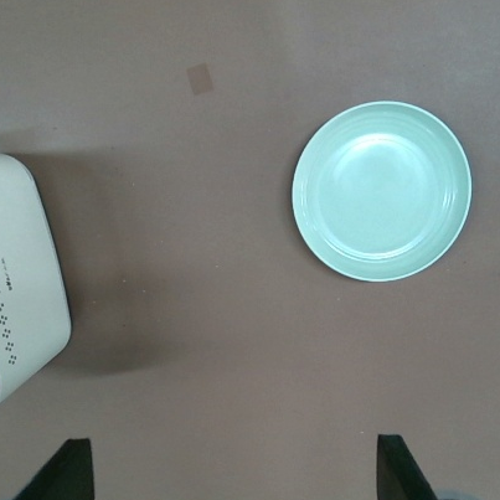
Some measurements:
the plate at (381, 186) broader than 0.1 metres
yep
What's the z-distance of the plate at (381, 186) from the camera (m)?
The camera is 0.547 metres from the plate at (381, 186).
